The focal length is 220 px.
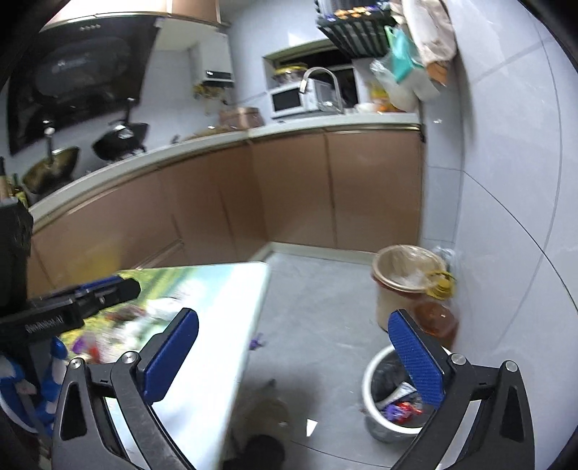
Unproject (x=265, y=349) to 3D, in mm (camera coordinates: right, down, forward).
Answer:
(-114, 414, 833)

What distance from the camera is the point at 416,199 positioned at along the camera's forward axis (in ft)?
3.00

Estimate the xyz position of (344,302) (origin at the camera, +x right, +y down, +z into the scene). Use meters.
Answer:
(0.239, 0.262, 1.003)

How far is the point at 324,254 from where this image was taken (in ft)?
4.33

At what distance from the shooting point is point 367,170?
0.96m

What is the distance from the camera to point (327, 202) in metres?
1.15

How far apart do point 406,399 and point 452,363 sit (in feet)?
1.94

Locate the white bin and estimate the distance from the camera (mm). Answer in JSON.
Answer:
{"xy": [372, 365], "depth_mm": 439}

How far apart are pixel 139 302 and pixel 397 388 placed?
73.3cm

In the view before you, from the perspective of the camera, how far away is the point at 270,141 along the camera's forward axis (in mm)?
1118

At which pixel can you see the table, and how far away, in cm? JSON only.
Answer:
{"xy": [202, 361], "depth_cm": 29.8}

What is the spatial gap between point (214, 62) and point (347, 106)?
3.590 feet

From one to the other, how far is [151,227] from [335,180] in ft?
2.83

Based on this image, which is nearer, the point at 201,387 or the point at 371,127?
the point at 201,387

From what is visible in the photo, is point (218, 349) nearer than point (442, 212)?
Yes

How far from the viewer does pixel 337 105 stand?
121.1 centimetres

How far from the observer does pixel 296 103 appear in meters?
1.42

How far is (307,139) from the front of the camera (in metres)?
1.02

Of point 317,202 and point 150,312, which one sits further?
point 317,202
